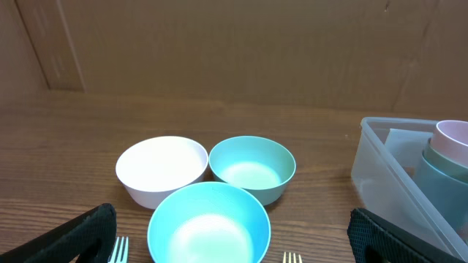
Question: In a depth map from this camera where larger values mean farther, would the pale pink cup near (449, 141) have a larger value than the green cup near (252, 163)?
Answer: no

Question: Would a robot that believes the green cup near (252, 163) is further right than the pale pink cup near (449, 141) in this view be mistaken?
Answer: yes

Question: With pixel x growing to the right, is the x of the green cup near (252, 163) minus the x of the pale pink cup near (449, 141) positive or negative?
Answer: negative

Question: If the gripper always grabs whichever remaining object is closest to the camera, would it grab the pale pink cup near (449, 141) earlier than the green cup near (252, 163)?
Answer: yes

